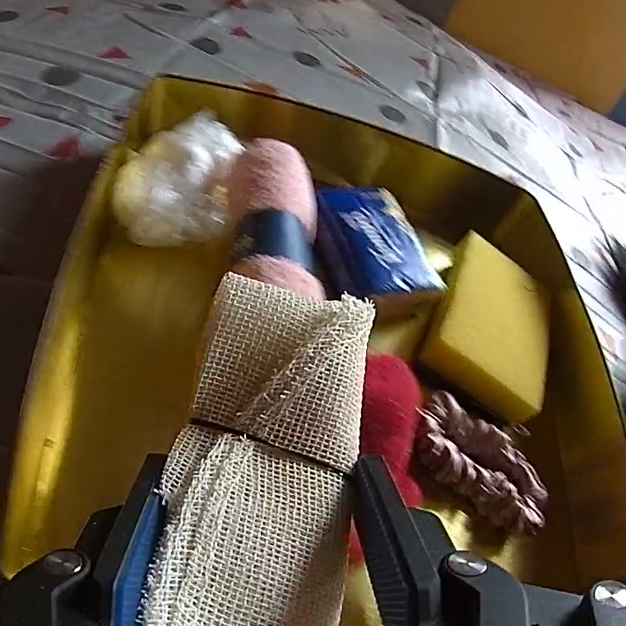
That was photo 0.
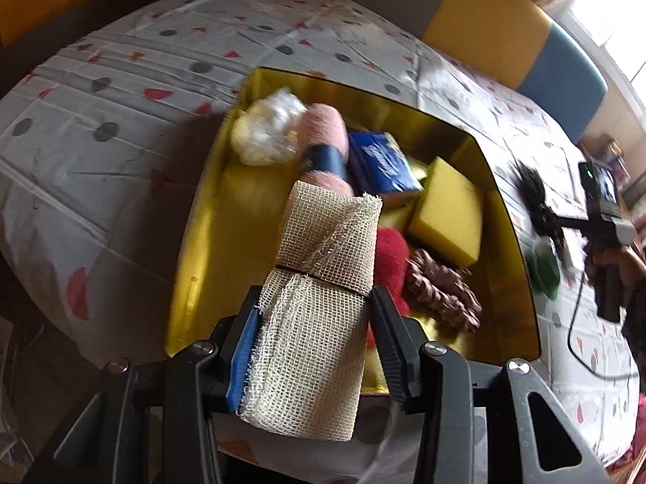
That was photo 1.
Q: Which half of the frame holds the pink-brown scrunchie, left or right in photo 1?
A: Right
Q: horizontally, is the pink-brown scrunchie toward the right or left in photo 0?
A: Right
